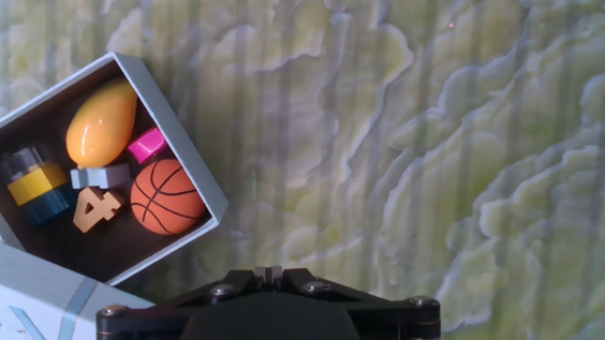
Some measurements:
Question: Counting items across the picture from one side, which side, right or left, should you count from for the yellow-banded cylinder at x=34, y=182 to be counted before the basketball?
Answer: left

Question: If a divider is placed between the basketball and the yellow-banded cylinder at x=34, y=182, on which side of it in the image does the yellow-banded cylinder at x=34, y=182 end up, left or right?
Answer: left

